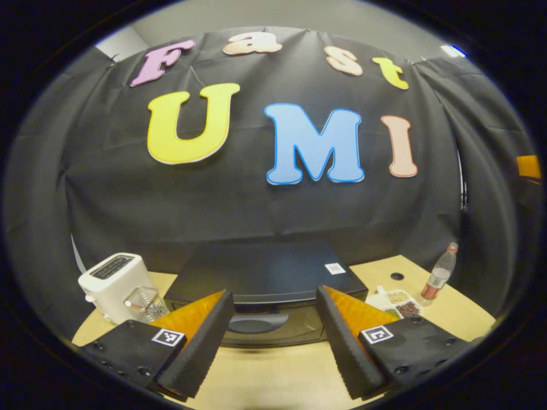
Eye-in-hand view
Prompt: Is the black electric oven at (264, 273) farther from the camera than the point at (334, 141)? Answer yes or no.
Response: no

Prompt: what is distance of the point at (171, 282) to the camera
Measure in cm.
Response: 49.8 cm

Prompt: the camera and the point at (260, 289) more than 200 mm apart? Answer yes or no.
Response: yes

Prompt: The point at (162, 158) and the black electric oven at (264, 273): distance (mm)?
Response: 501 mm

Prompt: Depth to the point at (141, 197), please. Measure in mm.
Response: 498 mm

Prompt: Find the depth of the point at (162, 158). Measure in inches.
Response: 19.4 in

